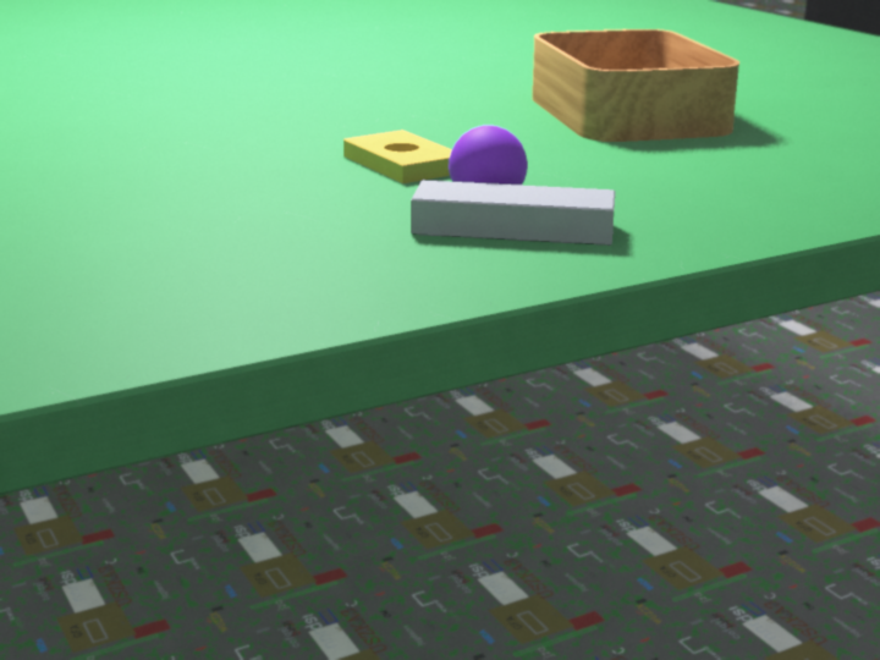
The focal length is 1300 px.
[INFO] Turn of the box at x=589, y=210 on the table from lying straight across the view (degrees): 8
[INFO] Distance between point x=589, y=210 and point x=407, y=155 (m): 0.145
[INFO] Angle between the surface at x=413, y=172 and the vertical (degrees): 0
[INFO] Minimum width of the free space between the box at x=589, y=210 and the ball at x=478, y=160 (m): 0.004
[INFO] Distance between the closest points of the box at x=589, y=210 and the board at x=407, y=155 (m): 0.055
